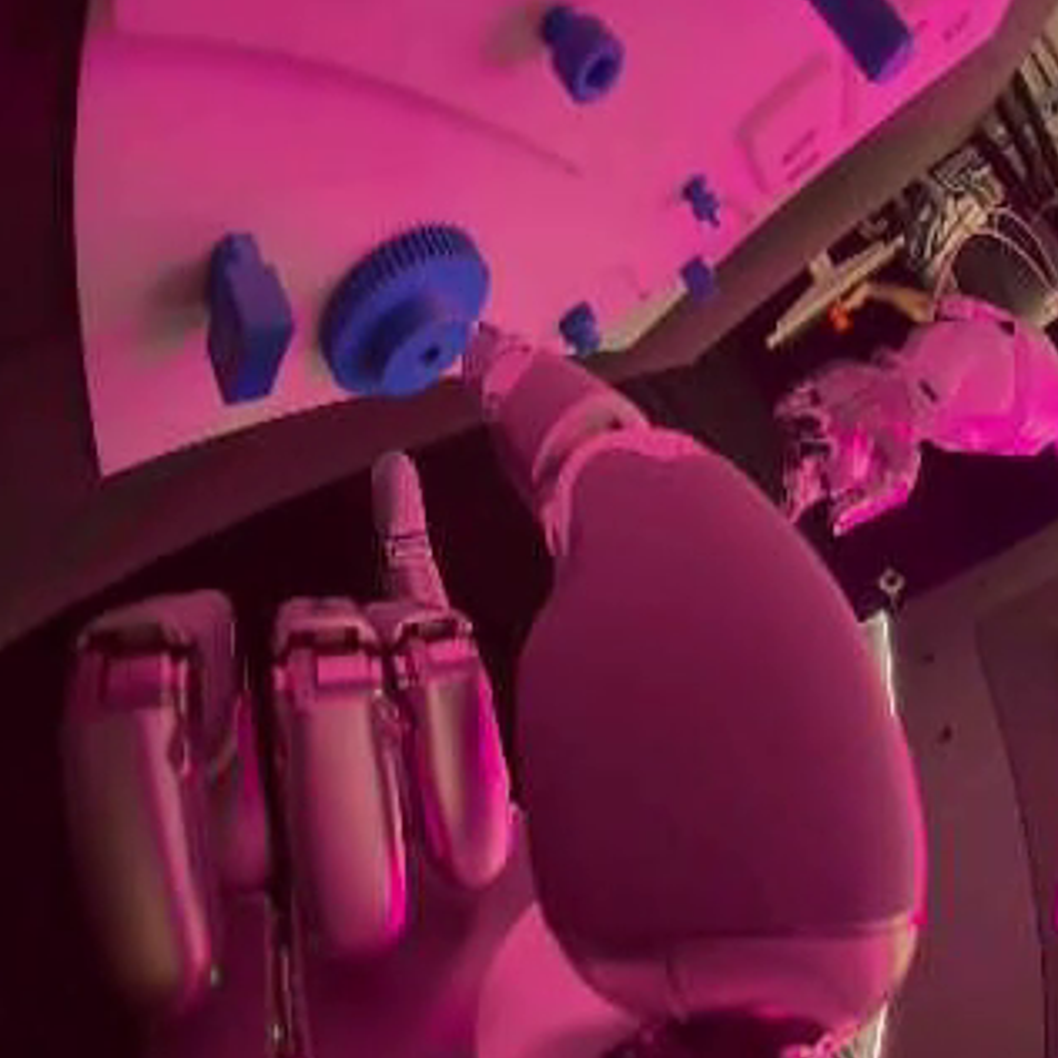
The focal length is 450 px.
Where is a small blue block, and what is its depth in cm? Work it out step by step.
Pixel: (246, 313)
Endpoints: (243, 234), (254, 398)
Span in pixels = sqrt((254 - 243)**2 + (398 - 234)**2) = 164 px
True span ~ 3.1 cm
Distance = focal length * true span / span in pixels = 450 * 3.1 / 164 = 8.5 cm
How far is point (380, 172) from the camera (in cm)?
9.5
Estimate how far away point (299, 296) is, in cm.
11.3
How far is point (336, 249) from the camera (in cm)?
10.8
